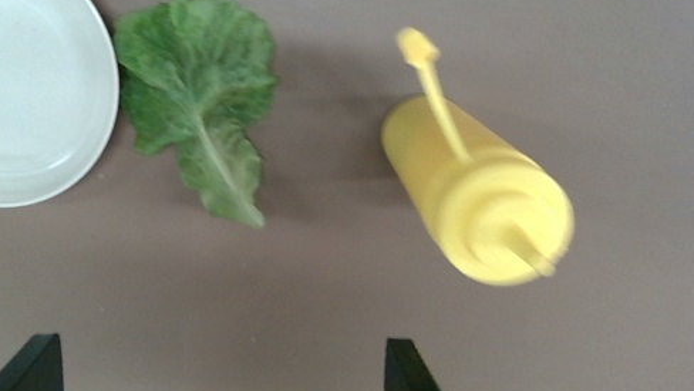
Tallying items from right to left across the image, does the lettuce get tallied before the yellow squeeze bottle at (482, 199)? No.
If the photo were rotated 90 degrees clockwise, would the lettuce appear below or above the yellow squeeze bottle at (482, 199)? Above.
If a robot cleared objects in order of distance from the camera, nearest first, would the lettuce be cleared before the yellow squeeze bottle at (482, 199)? No.
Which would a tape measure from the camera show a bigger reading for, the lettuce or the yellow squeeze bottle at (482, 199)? The lettuce.
